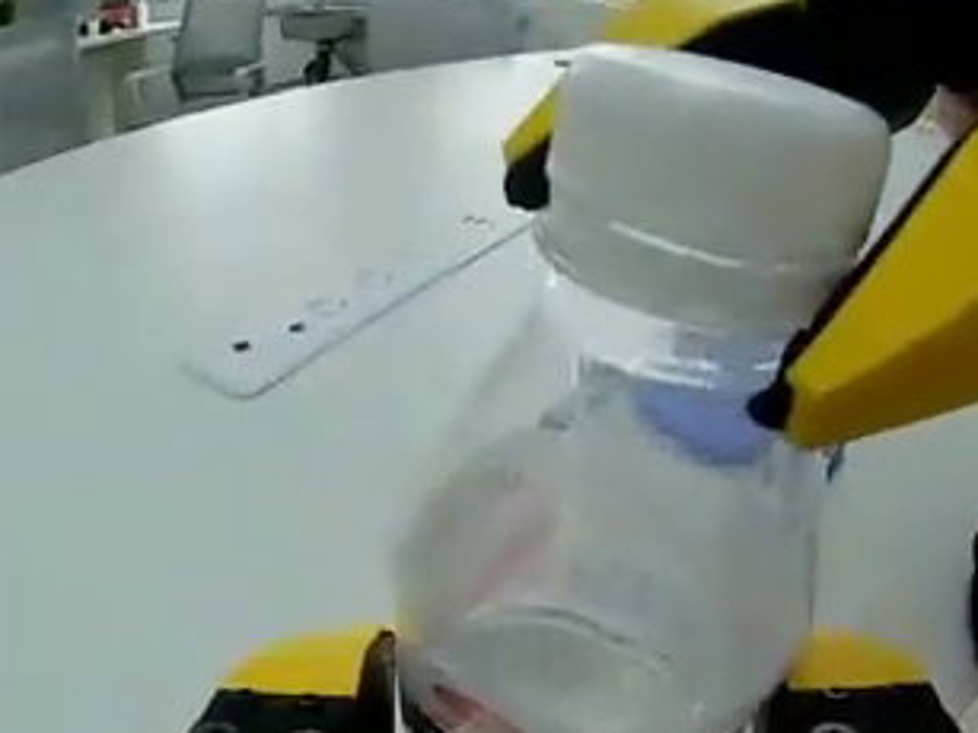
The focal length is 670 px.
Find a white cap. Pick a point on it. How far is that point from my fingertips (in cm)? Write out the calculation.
Where the fingertips would meet: pixel (562, 598), depth ≈ 12.4 cm
White cap: pixel (715, 186), depth ≈ 5.1 cm
Forward = object depth - fingertip depth = 5.1 - 12.4 = -7.3 cm
Right of the fingertips ≈ 1.4 cm
Down from the fingertips ≈ -6.2 cm
Total distance = sqrt(forward^2 + right^2 + down^2) = sqrt((-7.3)^2 + 1.4^2 + (-6.2)^2) = 9.7 cm
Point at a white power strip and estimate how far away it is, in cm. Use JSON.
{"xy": [259, 345], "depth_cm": 32.4}
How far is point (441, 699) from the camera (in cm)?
8.4
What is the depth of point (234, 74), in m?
2.38
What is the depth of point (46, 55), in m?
0.97
